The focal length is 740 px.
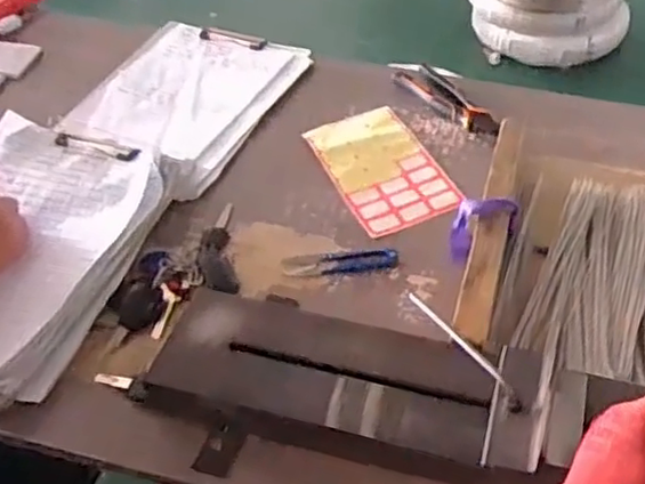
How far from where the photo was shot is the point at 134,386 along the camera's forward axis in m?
0.662

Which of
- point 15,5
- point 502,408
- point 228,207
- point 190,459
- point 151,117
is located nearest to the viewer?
point 502,408

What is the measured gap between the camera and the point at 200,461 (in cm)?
63.9

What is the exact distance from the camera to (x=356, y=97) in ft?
3.005

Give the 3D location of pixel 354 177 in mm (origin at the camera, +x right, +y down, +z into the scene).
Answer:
(39, -72, 815)

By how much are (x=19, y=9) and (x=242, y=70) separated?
342mm

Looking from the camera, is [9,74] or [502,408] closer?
[502,408]

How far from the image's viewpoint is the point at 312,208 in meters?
0.787

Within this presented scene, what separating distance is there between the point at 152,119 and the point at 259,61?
15.9cm

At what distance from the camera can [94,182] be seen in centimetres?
79.9

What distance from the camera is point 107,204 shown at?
30.19 inches

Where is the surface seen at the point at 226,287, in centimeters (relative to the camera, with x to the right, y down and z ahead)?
(-8.6, 4.1, 72.7)

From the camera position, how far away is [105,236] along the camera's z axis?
2.484 ft

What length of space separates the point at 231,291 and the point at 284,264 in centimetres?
5.7

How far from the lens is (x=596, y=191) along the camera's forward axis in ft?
2.396

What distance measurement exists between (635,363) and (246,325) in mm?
336

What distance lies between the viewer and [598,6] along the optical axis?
5.846 ft

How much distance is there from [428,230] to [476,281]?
0.116 m

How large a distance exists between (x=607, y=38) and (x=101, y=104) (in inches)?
56.35

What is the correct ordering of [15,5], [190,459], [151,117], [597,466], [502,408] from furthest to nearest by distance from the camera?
1. [15,5]
2. [151,117]
3. [190,459]
4. [502,408]
5. [597,466]

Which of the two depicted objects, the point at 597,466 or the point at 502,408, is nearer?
the point at 597,466

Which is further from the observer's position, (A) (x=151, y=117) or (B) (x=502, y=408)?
(A) (x=151, y=117)

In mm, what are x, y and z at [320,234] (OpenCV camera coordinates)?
(2, -9, 763)
